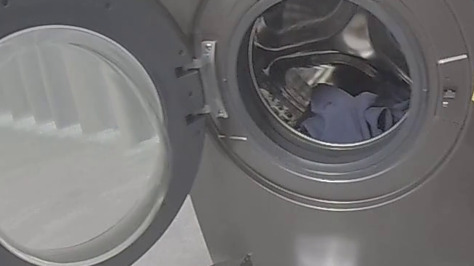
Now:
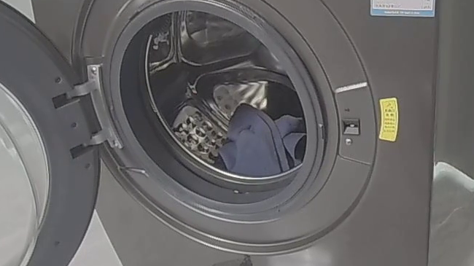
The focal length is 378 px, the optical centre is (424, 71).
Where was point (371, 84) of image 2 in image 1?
[470, 55]
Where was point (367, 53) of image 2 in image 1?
[469, 31]
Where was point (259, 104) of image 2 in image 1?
[330, 85]
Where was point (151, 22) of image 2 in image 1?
[276, 3]
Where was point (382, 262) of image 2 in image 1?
[460, 212]
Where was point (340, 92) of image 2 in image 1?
[442, 62]
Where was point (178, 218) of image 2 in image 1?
[274, 181]
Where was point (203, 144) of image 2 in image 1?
[287, 118]
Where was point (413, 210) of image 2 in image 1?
out of view
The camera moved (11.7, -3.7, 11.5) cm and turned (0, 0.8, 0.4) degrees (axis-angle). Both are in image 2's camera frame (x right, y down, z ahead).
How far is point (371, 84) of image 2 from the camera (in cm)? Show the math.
Match in image 1: (470, 55)
Lens distortion: small
Corrected for the turn = (470, 55) rotated by (0, -0.8, -0.4) degrees = (465, 55)
Shift in x = 465 - 371 = 94 px
Pixels from centre = 465 - 424 = 41 px
Depth = (focal length * move right - pixels from centre * move ahead) / shift = (378 * 11.7 - 41 * 11.5) / 94 = (4422.6 - 471.5) / 94 = 3951.1 / 94 = 42.0 cm
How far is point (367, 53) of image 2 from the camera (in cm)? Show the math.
Match in image 1: (469, 31)
Lens distortion: small
Corrected for the turn = (469, 31) rotated by (0, -0.8, -0.4) degrees = (463, 31)
Shift in x = 463 - 367 = 96 px
Pixels from centre = 463 - 424 = 39 px
Depth = (focal length * move right - pixels from centre * move ahead) / shift = (378 * 11.7 - 39 * 11.5) / 96 = (4422.6 - 448.5) / 96 = 3974.1 / 96 = 41.4 cm
